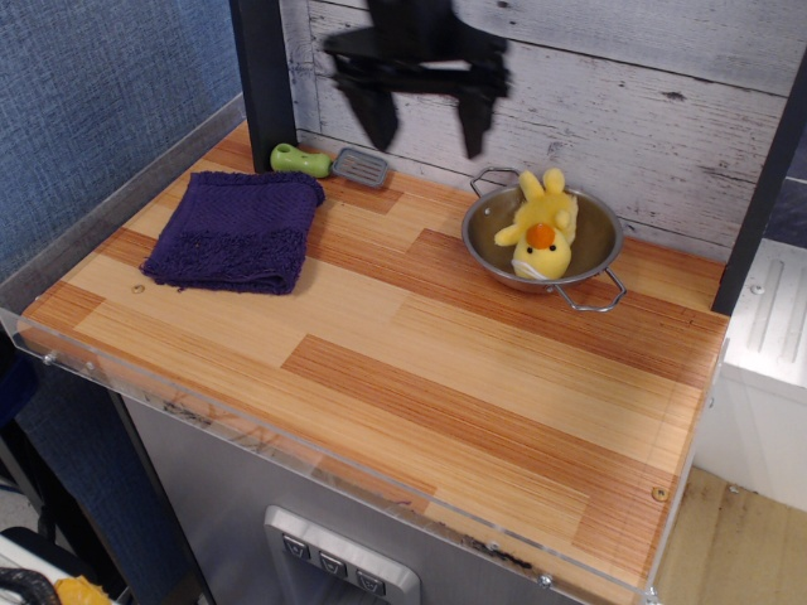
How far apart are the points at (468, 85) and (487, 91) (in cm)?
1.3
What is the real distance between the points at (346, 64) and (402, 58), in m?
0.04
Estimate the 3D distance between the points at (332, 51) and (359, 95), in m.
0.03
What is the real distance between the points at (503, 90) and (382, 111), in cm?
7.8
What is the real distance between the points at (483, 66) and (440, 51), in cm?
2.3
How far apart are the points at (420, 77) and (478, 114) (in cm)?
3.8
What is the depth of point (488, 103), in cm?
40.3
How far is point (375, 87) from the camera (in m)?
0.42
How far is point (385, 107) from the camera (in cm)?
44.1
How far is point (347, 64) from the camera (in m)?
0.42
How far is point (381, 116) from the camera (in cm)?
43.9
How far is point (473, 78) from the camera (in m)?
0.39
